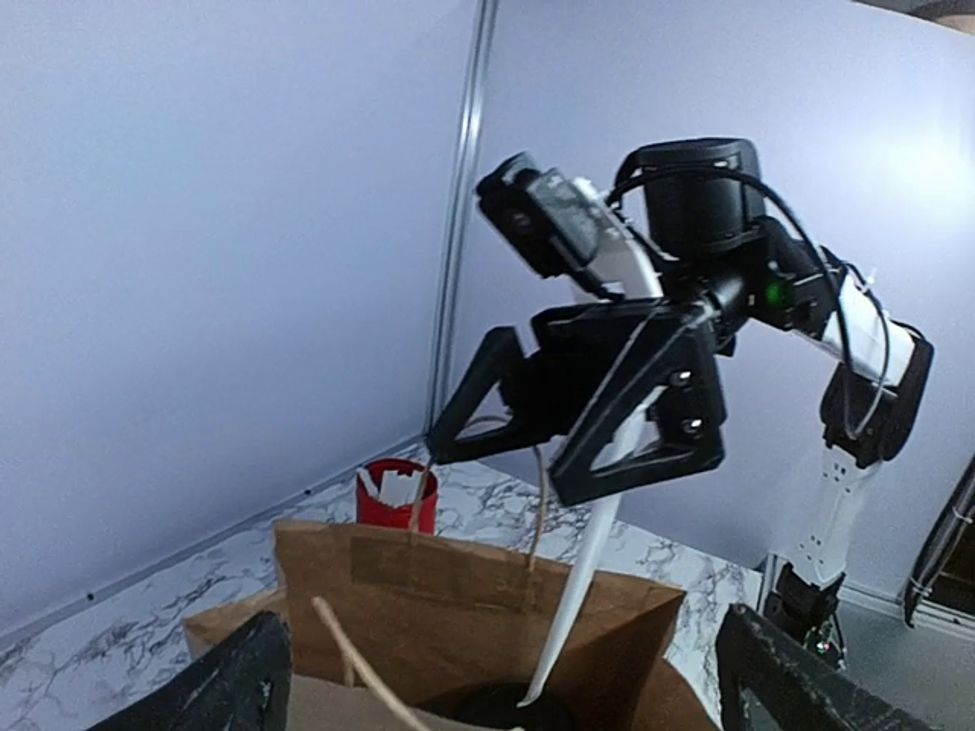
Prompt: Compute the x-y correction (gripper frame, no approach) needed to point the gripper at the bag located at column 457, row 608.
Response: Left by 2.7 cm; down by 18.2 cm

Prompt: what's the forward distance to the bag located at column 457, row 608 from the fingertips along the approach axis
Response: Approximately 15.9 cm

